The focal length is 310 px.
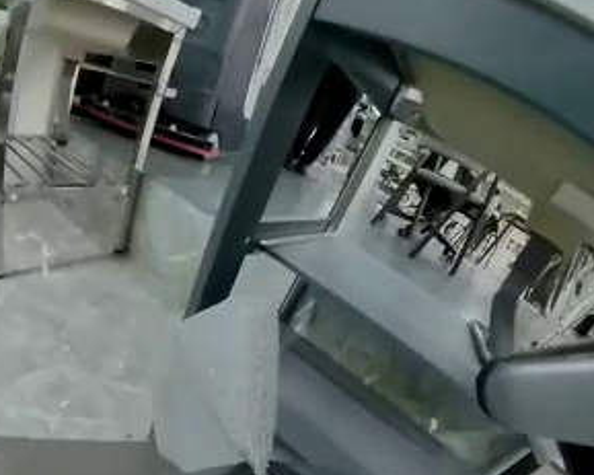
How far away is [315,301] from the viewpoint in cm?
69.1

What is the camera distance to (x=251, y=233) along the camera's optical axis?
0.377 meters

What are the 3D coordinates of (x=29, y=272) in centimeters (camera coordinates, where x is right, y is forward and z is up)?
(-74.5, 68.4, -6.2)

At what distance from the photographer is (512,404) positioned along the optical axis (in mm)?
89

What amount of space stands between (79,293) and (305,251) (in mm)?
661

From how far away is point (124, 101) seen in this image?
127.1cm

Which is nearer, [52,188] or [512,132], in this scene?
[512,132]

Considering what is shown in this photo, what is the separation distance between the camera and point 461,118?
34.8 cm

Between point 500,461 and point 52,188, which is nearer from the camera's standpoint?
point 500,461

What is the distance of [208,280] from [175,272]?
1.985 feet

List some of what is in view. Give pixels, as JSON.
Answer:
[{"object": "thin white towel", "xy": [225, 389]}]

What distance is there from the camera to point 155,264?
36.39 inches

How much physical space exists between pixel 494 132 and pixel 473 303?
1.356 metres

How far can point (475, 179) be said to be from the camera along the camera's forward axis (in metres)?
1.492

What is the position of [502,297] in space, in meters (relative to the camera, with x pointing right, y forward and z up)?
(0.276, 0.378, -0.068)

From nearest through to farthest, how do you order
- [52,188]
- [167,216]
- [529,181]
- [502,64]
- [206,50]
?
1. [502,64]
2. [529,181]
3. [52,188]
4. [167,216]
5. [206,50]

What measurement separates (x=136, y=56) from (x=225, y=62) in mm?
485

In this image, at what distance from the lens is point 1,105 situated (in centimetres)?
49.0
